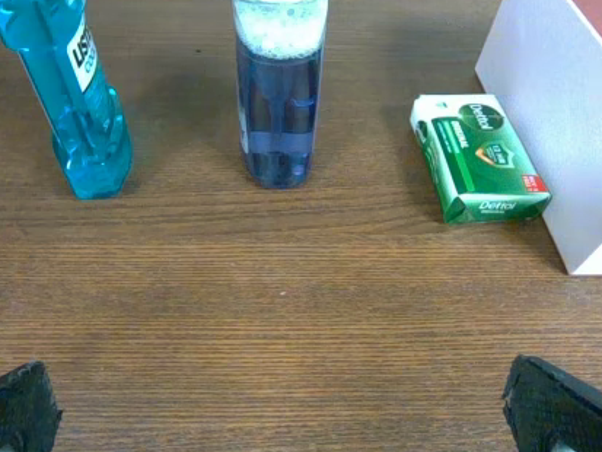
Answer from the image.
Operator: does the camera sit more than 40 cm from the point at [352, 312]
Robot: no
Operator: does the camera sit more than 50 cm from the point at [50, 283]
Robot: no
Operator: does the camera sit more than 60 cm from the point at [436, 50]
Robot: no
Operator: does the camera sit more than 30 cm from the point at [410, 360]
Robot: no
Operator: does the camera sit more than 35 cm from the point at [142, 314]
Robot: no
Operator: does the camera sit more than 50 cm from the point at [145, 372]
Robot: no
